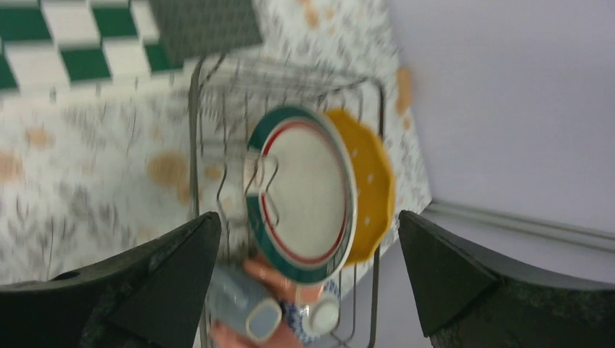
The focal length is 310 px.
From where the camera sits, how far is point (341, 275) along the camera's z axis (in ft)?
1.84

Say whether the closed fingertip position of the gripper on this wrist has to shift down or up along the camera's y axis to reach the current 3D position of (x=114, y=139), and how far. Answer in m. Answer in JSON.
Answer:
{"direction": "up", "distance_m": 0.058}

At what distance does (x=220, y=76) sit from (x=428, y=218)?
564 mm

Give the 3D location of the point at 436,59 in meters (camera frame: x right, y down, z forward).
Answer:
(0.228, -0.212, 0.562)

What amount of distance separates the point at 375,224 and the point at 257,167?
16.5cm

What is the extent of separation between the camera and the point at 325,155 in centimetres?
31.1

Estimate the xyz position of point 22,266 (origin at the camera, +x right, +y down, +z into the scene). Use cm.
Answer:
(-27.4, 8.5, 29.5)

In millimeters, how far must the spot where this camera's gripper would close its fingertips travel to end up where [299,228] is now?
215

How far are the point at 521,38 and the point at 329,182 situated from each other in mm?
380

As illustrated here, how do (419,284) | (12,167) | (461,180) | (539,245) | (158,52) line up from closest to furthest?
(419,284) → (12,167) → (158,52) → (539,245) → (461,180)

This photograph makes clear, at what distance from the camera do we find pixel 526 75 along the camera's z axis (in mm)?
472

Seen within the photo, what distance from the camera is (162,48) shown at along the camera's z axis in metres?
0.34

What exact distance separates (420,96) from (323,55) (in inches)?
9.60

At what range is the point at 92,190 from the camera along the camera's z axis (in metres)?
0.32

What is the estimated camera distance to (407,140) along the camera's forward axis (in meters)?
0.65

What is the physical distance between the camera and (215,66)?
0.38 m

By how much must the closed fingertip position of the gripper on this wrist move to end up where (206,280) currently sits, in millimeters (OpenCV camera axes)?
(-42, 24, -22)

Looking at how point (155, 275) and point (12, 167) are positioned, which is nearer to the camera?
point (155, 275)

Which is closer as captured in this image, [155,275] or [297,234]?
[155,275]

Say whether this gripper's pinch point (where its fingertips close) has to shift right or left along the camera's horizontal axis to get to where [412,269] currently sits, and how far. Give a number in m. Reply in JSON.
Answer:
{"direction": "right", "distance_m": 0.043}

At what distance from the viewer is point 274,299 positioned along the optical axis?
0.35m

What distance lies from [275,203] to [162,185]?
0.436 feet

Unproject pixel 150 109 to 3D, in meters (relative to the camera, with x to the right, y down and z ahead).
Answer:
(-0.178, -0.075, 0.347)

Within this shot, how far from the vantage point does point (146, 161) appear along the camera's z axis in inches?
13.84

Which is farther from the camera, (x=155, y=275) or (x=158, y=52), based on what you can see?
(x=158, y=52)

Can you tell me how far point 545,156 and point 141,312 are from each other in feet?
2.02

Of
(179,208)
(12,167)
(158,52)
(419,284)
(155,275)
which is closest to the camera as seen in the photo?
(155,275)
